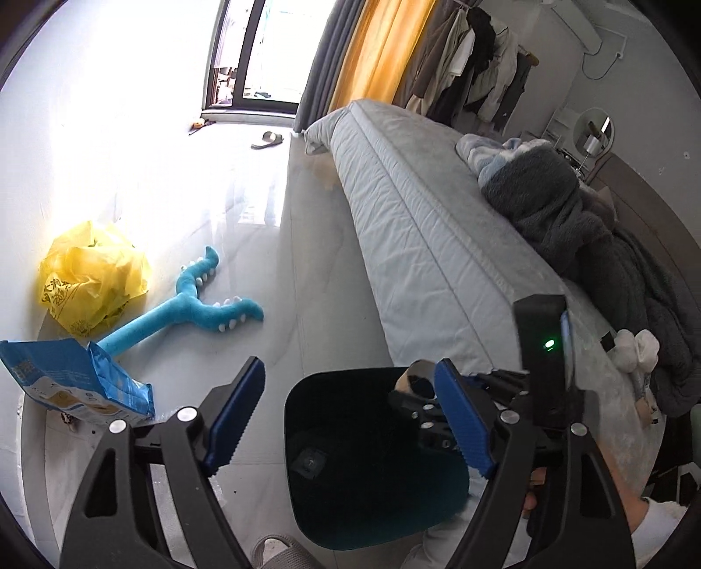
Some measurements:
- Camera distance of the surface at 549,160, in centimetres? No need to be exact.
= 32
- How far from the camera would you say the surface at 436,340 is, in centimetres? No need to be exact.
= 36
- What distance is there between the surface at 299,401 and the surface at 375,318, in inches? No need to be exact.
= 19
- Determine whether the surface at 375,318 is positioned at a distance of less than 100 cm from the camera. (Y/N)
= Y.
